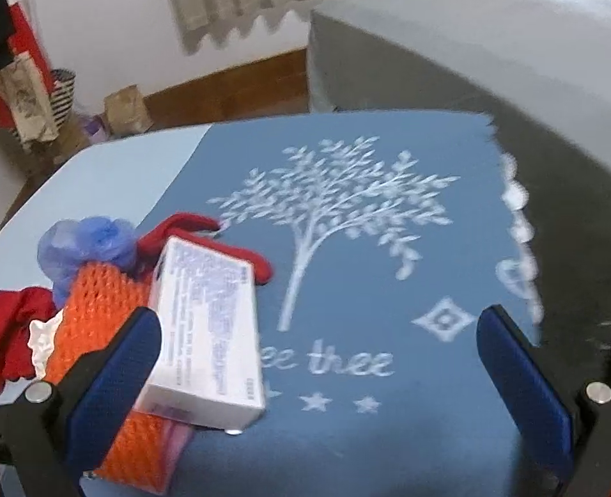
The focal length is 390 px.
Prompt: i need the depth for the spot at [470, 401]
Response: Around 17.6 centimeters

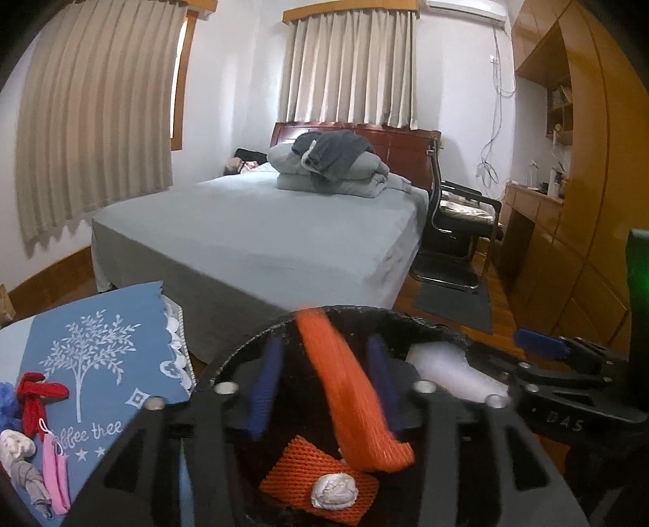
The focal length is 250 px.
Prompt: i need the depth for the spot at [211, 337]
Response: Around 68.8 centimeters

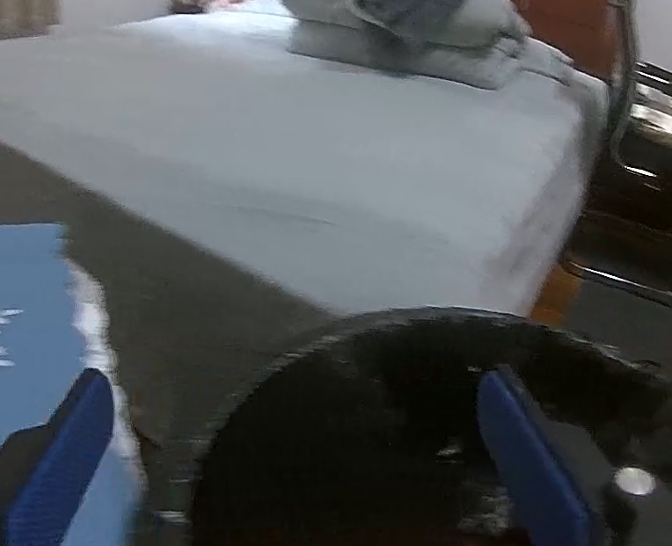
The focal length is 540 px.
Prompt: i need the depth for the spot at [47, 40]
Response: Around 140.0 centimeters

